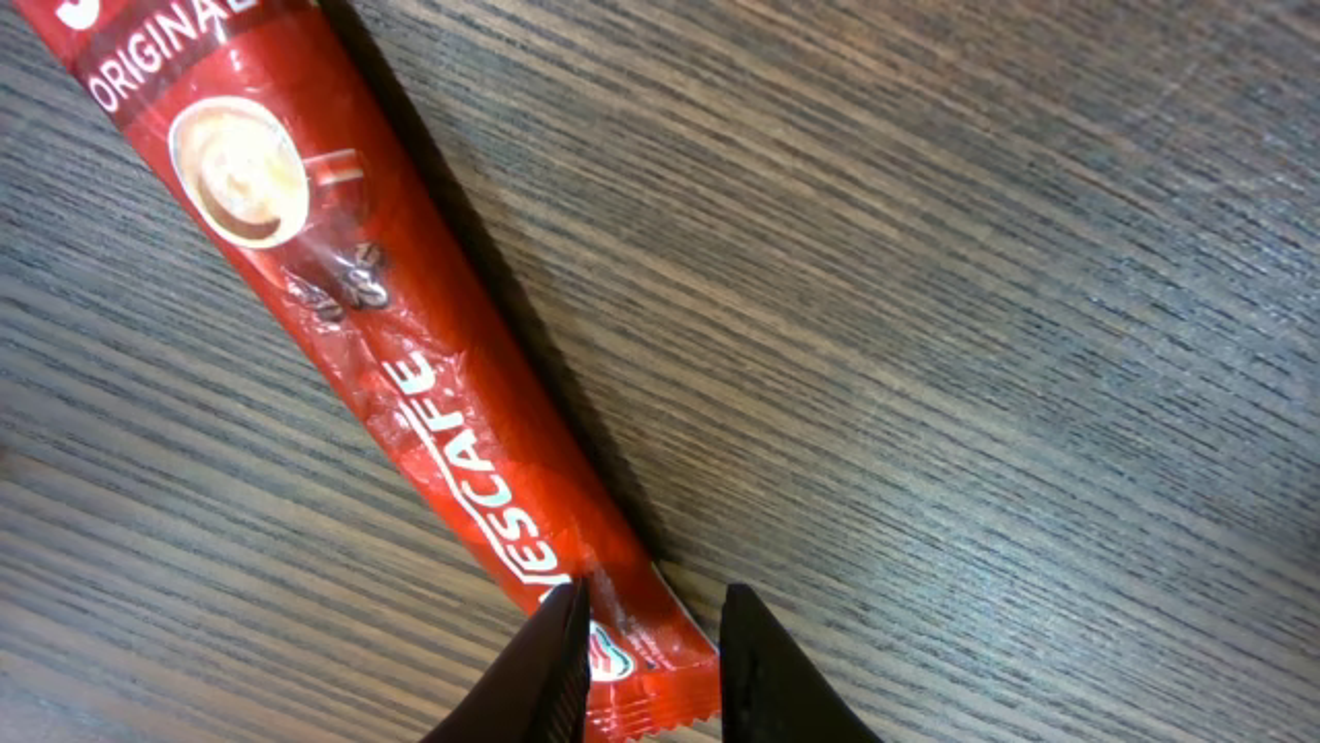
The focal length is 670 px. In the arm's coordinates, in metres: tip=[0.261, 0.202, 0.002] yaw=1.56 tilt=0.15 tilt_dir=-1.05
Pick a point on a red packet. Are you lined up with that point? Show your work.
Red packet: at (221, 81)
Where the gripper would land: (657, 586)
Offset right in the image ~ -0.046 m
Offset up in the image ~ 0.070 m
Image right, in the arm's axes = (cos(yaw), sin(yaw)) = (cos(1.56), sin(1.56)) = (0.011, 1.000)
Image up, in the arm's axes = (-sin(yaw), cos(yaw)) = (-1.000, 0.011)
Move = offset right * image right + offset up * image up = -0.046 * (0.011, 1.000) + 0.070 * (-1.000, 0.011) = (-0.071, -0.045) m
Target = tip + move = (0.261, 0.202) + (-0.071, -0.045) = (0.190, 0.157) m
Length of the move = sqrt((-0.071)**2 + (-0.045)**2) = 0.084 m
Lined up (within 0.02 m)? 0.084 >= 0.02, so no
